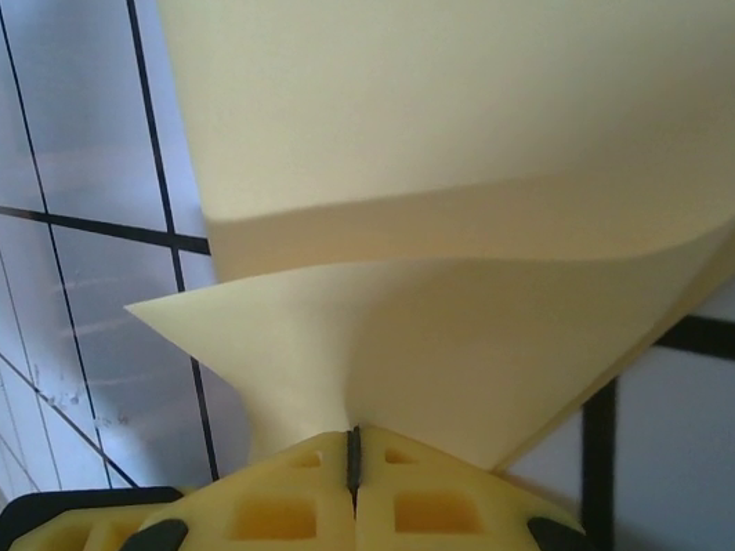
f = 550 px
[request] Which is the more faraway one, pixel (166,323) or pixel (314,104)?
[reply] Pixel (166,323)
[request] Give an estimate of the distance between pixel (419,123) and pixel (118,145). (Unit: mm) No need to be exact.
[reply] Approx. 98 millimeters
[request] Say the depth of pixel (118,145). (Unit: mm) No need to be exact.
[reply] Approx. 137 millimeters
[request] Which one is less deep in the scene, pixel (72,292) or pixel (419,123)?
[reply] Pixel (419,123)
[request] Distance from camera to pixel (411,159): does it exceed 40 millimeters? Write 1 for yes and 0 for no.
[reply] 1
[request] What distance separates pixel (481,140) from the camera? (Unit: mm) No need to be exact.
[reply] Approx. 65 millimeters
